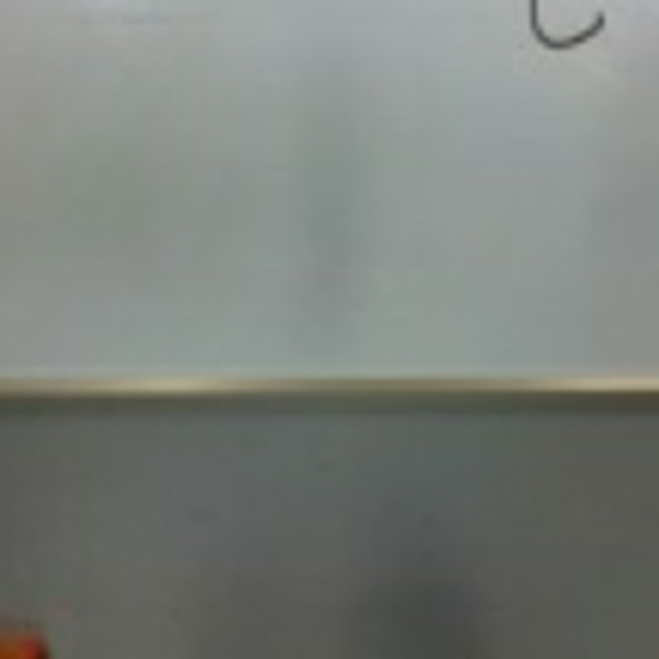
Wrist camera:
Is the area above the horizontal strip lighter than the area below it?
Yes, it is lighter
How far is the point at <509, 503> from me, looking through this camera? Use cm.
34.9 centimetres
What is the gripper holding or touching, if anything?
No gripper is clearly visible, and nothing is seen being held
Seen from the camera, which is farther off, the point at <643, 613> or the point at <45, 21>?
the point at <643, 613>
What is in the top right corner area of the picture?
A dark curved line
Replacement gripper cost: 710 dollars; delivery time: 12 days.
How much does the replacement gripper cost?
710 dollars
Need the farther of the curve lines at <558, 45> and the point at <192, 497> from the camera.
the point at <192, 497>
